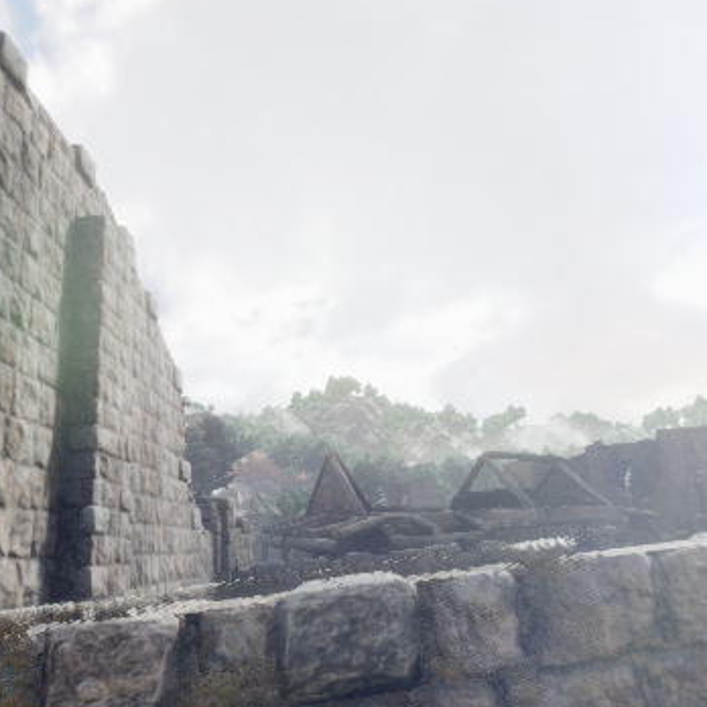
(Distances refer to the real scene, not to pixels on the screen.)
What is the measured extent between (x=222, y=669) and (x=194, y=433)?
7189 centimetres

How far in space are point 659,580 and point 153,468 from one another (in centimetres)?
1017

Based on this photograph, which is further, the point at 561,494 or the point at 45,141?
the point at 561,494

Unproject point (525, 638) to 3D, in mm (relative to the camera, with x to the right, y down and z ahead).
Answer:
(812, 1332, 3296)

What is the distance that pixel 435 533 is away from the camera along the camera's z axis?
1129 inches

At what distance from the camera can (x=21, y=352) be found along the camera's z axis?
7226mm

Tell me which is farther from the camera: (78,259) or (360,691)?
(78,259)

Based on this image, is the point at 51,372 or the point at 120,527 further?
the point at 120,527

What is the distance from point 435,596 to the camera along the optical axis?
3.32 meters

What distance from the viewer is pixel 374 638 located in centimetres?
322

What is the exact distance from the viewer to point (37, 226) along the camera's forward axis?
779 centimetres

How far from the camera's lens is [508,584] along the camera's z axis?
336cm

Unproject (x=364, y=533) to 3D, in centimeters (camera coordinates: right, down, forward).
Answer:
(45, 772, 2982)

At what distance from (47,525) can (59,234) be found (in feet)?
12.0

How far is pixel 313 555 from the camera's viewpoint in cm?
2921

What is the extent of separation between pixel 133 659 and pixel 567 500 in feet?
125

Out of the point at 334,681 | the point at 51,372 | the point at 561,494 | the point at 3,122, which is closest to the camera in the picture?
the point at 334,681

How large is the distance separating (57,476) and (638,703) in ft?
22.4

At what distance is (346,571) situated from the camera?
667 inches

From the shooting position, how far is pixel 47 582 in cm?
762

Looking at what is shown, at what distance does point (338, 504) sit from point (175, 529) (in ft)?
67.6

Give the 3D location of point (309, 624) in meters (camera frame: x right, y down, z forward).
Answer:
(-0.21, 1.26, 3.24)

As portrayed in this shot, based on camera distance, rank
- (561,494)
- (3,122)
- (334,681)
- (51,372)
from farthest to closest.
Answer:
1. (561,494)
2. (51,372)
3. (3,122)
4. (334,681)
